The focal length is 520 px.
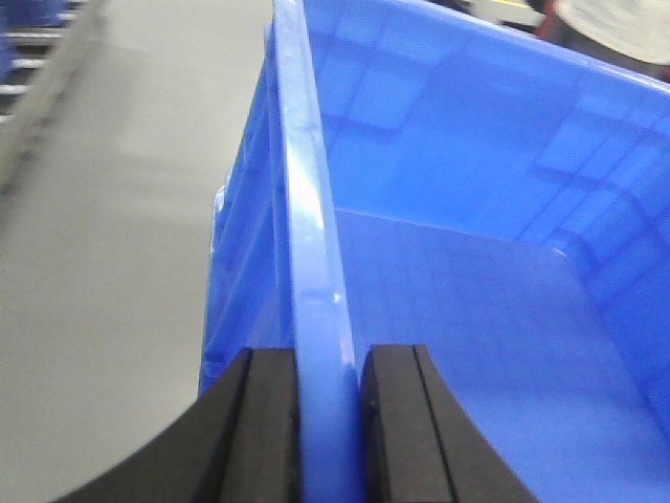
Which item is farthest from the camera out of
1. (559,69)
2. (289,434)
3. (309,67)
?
(559,69)

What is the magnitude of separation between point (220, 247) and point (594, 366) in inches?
11.73

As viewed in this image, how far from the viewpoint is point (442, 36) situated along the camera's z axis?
1.002 feet

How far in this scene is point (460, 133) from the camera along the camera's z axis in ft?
1.137

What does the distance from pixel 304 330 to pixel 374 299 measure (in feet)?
0.862

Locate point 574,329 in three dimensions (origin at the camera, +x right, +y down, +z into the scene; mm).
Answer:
(205, 82, 425)

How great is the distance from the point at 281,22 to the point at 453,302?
253 millimetres

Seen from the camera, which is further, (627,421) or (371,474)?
(627,421)

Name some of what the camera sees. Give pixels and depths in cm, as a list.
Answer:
- blue bin (471, 209): 40.1 cm

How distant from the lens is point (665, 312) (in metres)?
0.364

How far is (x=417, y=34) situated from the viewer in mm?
298

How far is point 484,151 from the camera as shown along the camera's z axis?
14.14 inches

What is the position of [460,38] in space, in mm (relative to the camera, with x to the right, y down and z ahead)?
(81, -113, 308)

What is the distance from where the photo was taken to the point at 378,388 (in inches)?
3.73

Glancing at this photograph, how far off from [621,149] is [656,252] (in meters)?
0.079

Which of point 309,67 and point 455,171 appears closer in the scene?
point 309,67

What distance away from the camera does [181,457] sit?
0.072m

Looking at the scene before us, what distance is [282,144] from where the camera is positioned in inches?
5.93
